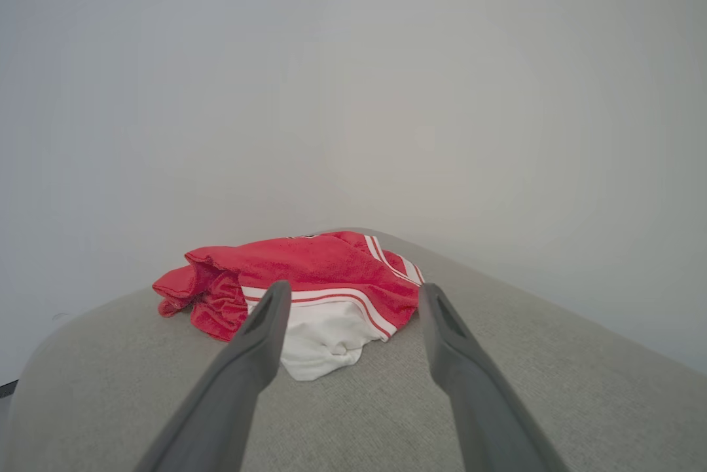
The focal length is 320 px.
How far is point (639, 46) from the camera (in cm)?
32.6
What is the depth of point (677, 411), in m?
0.238
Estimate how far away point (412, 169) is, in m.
0.631
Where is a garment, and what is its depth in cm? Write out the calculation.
Location: (355, 282)
Edges: (283, 238), (298, 380)
Size in pixels = √((298 - 283)² + (380 - 238)²) = 143 px
Physical size ≈ 14.2 cm
Depth = focal length × physical size / size in pixels = 320 × 14.2 / 143 = 31.8 cm
